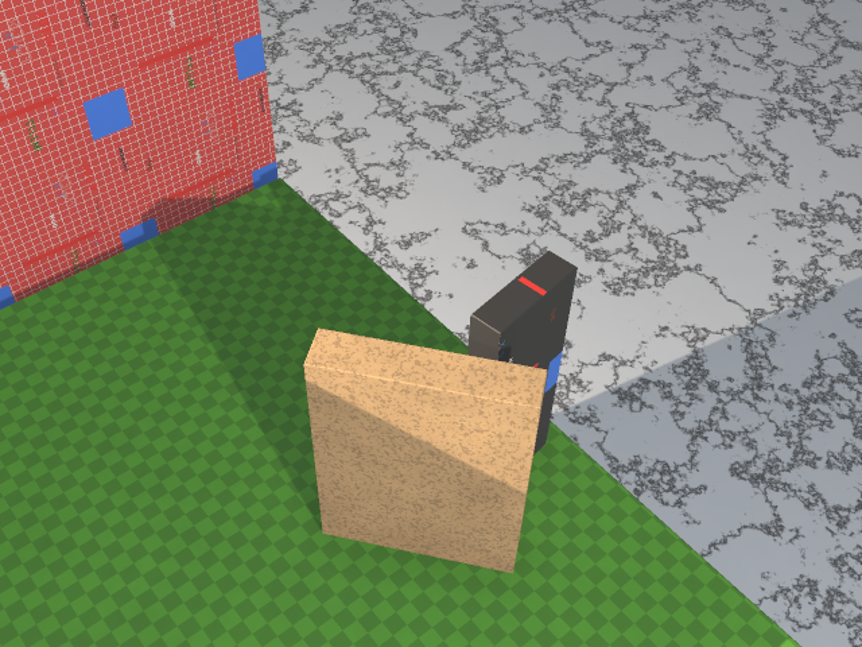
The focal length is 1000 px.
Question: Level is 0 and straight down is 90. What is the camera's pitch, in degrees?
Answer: 48°

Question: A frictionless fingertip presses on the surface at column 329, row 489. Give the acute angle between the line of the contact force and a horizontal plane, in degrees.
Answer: 0°

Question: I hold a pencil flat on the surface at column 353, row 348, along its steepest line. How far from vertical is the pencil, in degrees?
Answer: 90°

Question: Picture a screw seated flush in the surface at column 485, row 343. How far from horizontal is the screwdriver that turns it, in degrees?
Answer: 0°

